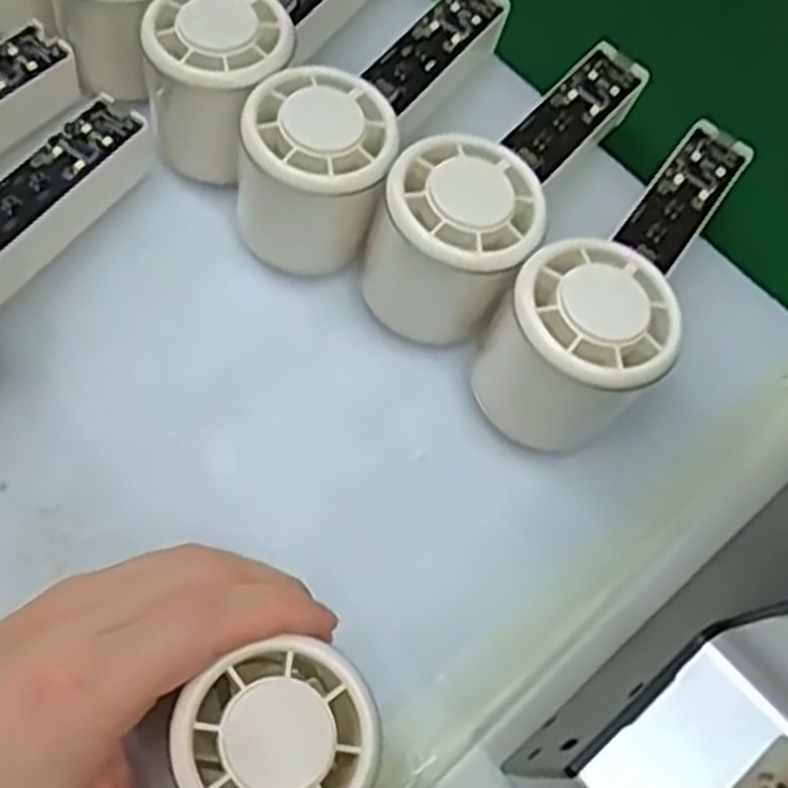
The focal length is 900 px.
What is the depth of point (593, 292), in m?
0.306
